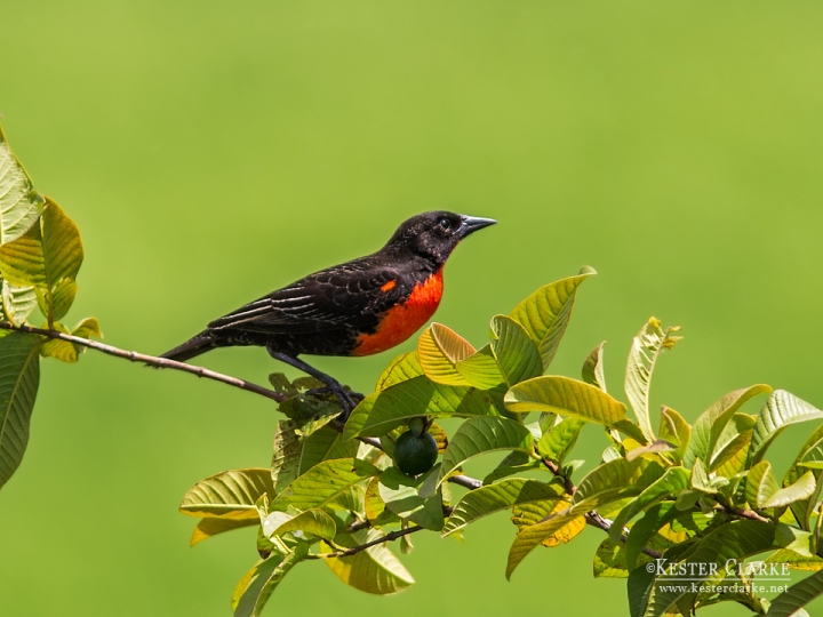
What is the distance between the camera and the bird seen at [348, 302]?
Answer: 0.72 m
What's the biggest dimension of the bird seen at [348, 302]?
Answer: 0.17 m
